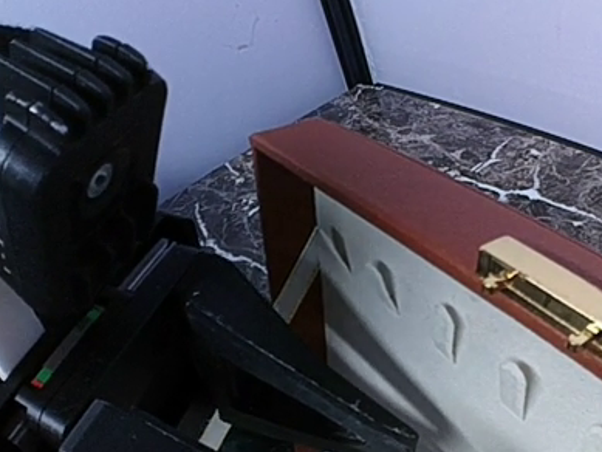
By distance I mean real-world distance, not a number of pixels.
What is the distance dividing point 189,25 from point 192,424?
571 mm

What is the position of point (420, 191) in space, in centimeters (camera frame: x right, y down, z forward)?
(2.8, -0.8, 12.1)

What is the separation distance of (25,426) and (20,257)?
6.3 centimetres

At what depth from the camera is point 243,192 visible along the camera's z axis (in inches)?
23.49

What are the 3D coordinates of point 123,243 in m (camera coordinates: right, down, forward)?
(-0.038, 0.004, 0.109)

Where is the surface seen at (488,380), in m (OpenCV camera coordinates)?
(0.047, 0.038, 0.123)

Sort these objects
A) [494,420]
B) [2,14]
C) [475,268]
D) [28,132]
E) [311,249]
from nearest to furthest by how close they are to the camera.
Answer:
[28,132] < [475,268] < [494,420] < [311,249] < [2,14]

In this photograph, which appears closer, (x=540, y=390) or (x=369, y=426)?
(x=540, y=390)

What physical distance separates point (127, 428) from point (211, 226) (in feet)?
1.490

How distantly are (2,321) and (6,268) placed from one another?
4.0 cm

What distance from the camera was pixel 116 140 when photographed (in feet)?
0.284

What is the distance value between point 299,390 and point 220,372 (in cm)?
3.3

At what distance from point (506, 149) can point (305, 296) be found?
377 mm

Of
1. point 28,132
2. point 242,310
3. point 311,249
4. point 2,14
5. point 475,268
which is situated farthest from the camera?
point 2,14

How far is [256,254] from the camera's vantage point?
496 mm

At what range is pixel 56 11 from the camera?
1.761 feet

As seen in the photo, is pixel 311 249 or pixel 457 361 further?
pixel 311 249

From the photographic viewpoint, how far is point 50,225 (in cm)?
8.0

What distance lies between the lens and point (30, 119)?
0.235 ft

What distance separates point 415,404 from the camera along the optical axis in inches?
6.42

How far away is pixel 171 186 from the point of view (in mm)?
697

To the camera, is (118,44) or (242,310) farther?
(242,310)

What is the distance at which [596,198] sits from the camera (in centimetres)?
40.6
